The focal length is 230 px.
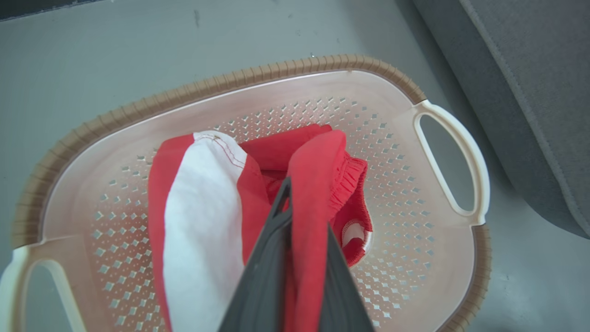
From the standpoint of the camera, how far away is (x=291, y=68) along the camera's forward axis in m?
0.192

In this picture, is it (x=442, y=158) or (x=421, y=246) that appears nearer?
(x=421, y=246)

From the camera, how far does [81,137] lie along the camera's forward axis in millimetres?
140

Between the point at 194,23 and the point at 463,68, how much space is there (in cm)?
39.5

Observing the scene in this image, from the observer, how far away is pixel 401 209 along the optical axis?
0.241 metres

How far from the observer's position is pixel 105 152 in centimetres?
16.5

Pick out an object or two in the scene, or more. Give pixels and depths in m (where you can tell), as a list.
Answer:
- basket [322,65]: 0.201 m
- clothing [203,221]

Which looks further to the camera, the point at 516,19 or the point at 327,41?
the point at 327,41

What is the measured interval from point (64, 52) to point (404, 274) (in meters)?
0.454

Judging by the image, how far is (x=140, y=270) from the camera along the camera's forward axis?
0.192 meters

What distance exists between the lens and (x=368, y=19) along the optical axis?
38.2cm

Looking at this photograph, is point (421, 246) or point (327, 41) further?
point (327, 41)

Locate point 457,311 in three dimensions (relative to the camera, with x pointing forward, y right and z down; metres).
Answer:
(0.157, 0.118, 0.100)

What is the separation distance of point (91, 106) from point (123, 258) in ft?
0.627

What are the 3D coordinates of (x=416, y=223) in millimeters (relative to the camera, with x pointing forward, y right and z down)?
(224, 121, 49)

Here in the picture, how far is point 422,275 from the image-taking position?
0.196 meters

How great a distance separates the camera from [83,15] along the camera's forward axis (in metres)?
0.254

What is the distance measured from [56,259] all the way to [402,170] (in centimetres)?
28.3
